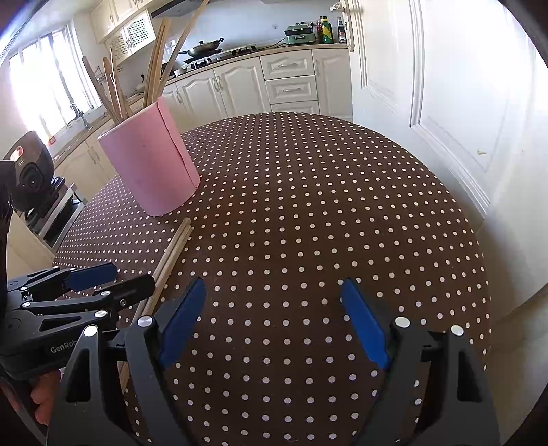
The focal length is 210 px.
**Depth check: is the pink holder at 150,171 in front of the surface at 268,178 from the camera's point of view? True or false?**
True.

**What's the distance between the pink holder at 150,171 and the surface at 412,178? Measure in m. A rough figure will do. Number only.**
0.26

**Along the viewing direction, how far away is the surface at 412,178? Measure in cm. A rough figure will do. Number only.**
17

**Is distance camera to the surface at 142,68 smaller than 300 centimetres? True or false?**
True.

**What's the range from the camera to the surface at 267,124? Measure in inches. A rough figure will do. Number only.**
12

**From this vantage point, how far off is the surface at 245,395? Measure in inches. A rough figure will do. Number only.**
4

